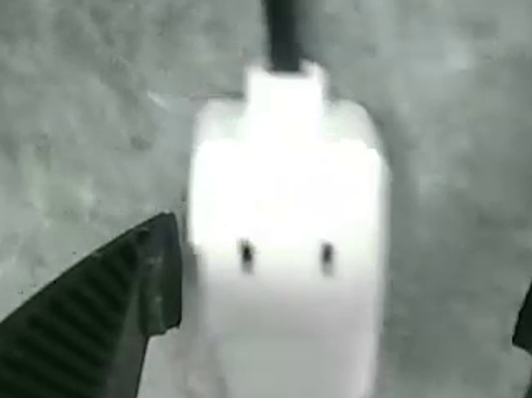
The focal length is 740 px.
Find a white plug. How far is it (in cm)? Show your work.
Location: (288, 197)
Endpoints: (196, 286), (383, 291)
Size in the image = √((383 - 196)² + (291 - 286)²) = 187 px
Real size ≈ 2.8 cm
Depth = focal length · real size / size in the image = 740 · 2.8 / 187 = 11.1 cm
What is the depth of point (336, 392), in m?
0.119
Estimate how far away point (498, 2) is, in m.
0.113
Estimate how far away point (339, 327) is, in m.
0.113
